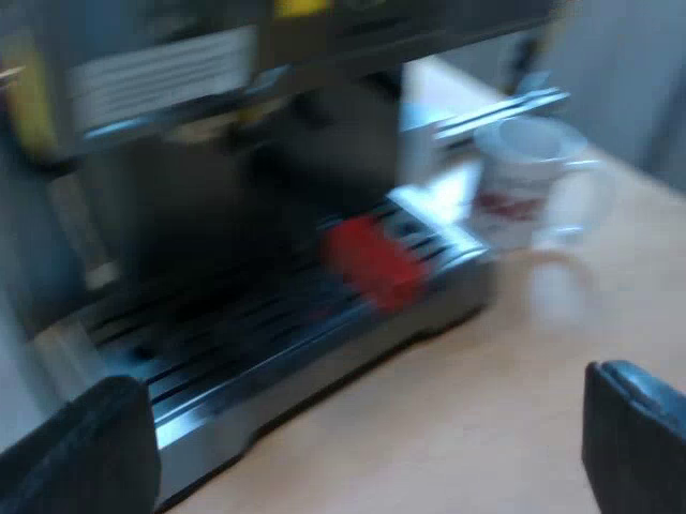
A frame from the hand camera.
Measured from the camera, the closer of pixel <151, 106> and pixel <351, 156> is pixel <151, 106>.
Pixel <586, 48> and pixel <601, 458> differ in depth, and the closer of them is pixel <601, 458>.
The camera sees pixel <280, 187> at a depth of 49.5 cm.
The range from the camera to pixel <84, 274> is 42.7 cm.
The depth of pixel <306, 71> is 31.2 cm.
